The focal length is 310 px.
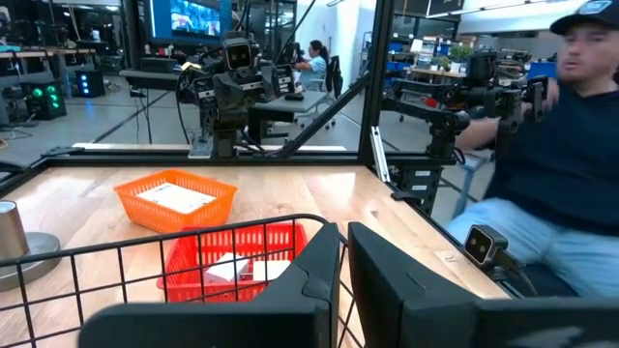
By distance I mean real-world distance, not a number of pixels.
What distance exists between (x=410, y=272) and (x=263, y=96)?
1.892 ft

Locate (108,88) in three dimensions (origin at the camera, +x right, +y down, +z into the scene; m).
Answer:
(-3.303, -1.445, 5.033)

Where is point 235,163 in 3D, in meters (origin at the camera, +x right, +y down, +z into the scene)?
(-0.184, -0.032, 0.753)

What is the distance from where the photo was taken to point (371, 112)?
78.2cm

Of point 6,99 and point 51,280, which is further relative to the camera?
point 6,99

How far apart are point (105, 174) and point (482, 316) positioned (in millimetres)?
760

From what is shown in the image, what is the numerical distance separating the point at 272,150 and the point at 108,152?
38.5cm

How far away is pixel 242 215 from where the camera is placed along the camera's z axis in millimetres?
540

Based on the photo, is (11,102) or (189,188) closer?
(189,188)

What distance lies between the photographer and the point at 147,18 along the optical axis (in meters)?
1.171

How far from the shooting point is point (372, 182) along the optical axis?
0.728m

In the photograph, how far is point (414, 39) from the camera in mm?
4587

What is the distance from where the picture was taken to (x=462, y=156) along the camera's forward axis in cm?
89.6

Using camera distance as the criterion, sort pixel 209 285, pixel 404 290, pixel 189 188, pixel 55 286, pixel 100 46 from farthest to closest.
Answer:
1. pixel 100 46
2. pixel 189 188
3. pixel 55 286
4. pixel 209 285
5. pixel 404 290

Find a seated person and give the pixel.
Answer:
(551, 127)

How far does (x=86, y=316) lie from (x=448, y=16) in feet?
17.134

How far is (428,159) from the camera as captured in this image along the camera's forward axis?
34.15 inches

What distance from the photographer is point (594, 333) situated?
0.116 ft
